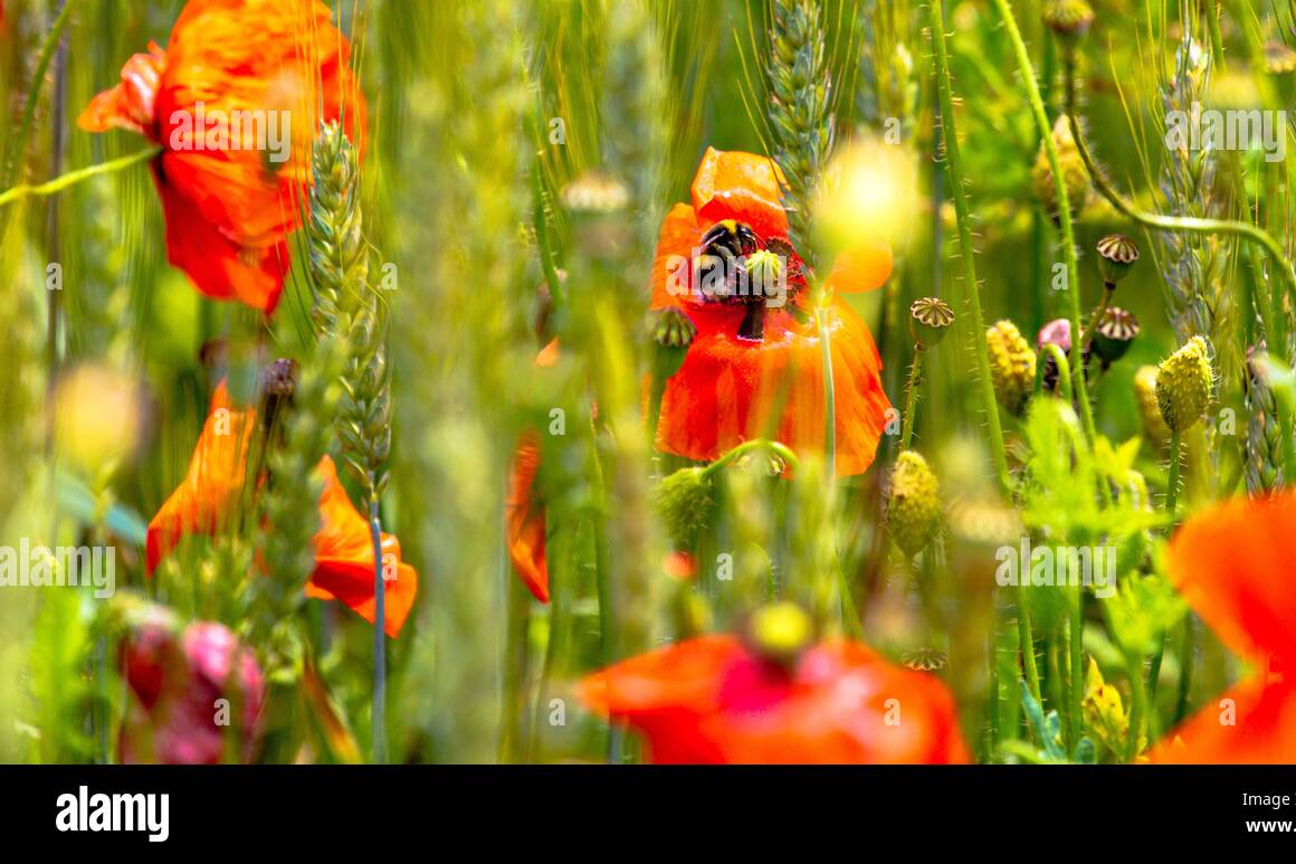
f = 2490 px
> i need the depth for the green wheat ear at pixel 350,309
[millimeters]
460 mm
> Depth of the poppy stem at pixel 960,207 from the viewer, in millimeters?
513 mm
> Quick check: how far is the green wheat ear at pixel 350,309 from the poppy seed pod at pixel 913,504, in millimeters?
115 mm
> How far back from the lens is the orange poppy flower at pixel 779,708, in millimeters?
386 mm
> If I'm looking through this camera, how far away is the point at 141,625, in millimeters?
471 mm
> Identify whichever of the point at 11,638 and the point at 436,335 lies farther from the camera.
the point at 11,638
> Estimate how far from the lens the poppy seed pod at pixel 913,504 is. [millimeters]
486 mm
